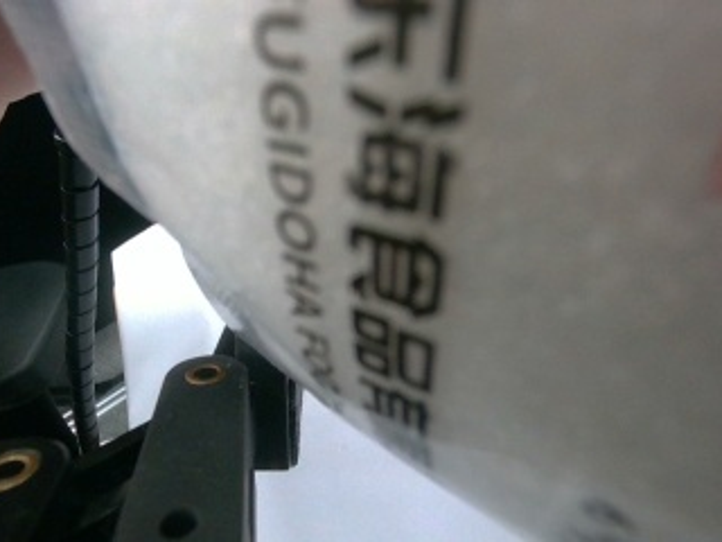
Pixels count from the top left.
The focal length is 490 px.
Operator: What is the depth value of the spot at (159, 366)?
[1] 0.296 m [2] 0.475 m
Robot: [1]
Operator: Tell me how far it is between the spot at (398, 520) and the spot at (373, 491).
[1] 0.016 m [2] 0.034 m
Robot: [1]
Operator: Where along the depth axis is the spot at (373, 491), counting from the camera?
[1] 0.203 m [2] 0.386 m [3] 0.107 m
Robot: [1]
